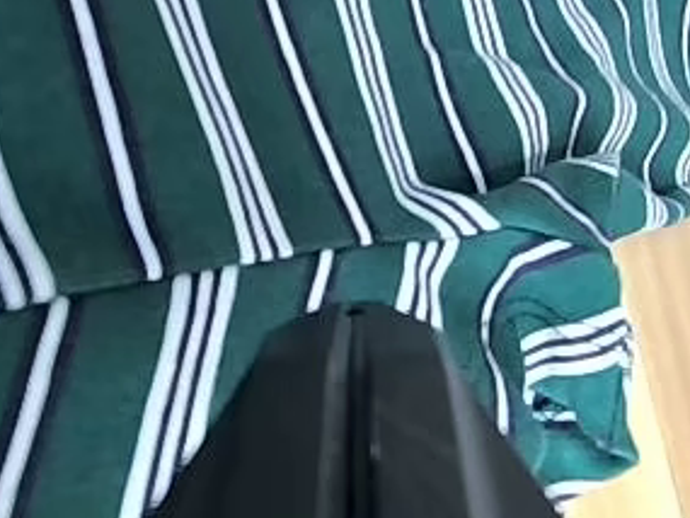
**Question:** farther from camera: pixel column 342, row 105 than pixel column 587, row 173? Format: JSON
**Answer:** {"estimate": false}

**Question:** farther from camera: pixel column 470, row 102 than pixel column 291, row 39? Format: JSON
**Answer:** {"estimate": true}

**Question:** farther from camera: pixel column 330, row 441 than pixel column 279, row 204? Format: JSON
**Answer:** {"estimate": false}

**Question:** dist pixel column 330, row 441 to pixel column 587, row 173? [cm] Format: JSON
**Answer:** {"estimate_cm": 16.3}

**Question:** Tell me the distance between the camera and pixel column 330, row 514. [cm] Format: JSON
**Answer:** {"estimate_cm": 6.1}

**Question:** how far pixel column 342, row 105 from pixel column 330, row 514
[cm] Format: JSON
**Answer:** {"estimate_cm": 11.8}

